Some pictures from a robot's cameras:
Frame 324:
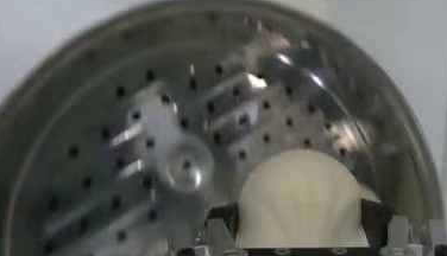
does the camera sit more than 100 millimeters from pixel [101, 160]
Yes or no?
yes
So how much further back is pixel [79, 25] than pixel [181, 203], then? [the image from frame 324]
161 millimeters more distance.
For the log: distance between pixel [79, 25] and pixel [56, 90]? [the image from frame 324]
Somewhere around 231 millimeters.
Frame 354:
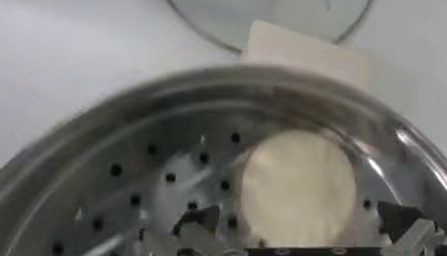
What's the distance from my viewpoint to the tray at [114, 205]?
Its depth is about 250 millimeters.
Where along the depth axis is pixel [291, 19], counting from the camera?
Its depth is about 429 millimeters.
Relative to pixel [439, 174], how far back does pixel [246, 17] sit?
Approximately 221 millimeters.
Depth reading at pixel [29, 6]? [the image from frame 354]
The camera is 415 millimeters from pixel [29, 6].
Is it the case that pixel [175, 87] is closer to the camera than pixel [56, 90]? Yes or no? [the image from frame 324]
no
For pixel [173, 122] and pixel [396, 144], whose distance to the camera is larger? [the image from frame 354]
Pixel [173, 122] is the farther one.
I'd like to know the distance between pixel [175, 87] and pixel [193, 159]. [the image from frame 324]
Straight line: 57 millimeters.
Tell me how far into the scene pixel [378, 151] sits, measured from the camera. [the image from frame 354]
Depth: 230 millimeters.
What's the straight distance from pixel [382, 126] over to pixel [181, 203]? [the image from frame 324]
Close to 161 millimeters.
